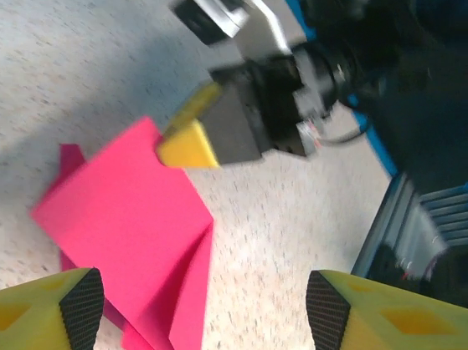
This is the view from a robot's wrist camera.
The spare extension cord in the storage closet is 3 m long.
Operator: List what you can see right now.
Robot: A pink folded sheet, a black device with a yellow tip, two yellow and black gripper fingers, a speckled surface, and some dark and blue shapes at the right.
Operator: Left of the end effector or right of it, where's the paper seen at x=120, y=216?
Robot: Left.
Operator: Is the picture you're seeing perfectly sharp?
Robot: No, it's somewhat blurry.
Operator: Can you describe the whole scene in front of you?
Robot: A bright pink, folded sheet of material lies on a pale speckled surface, with a dark gripper-like device with a yellow tip reaching over it. Two yellow and black fingers show at the bottom corners. Dark and blue shapes fill the upper right.
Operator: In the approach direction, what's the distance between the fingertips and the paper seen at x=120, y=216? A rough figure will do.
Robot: 4 inches.
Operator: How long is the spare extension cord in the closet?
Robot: 3 m
